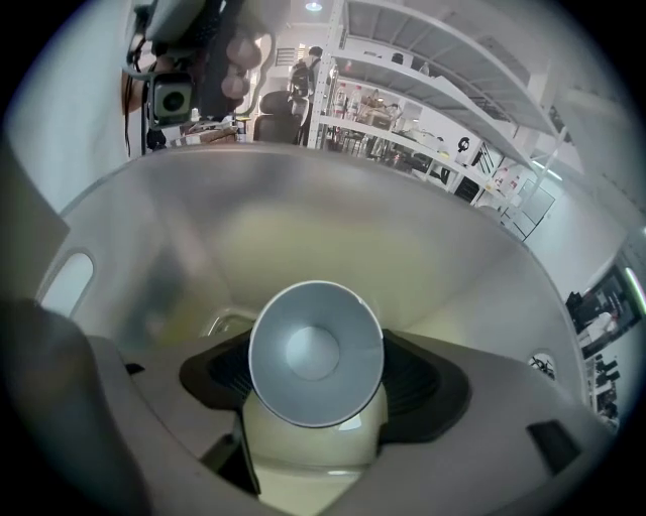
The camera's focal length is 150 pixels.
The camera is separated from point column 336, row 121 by 29.6 inches.
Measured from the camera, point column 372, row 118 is 28.5 inches away.
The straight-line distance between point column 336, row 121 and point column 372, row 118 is 9.1 inches.
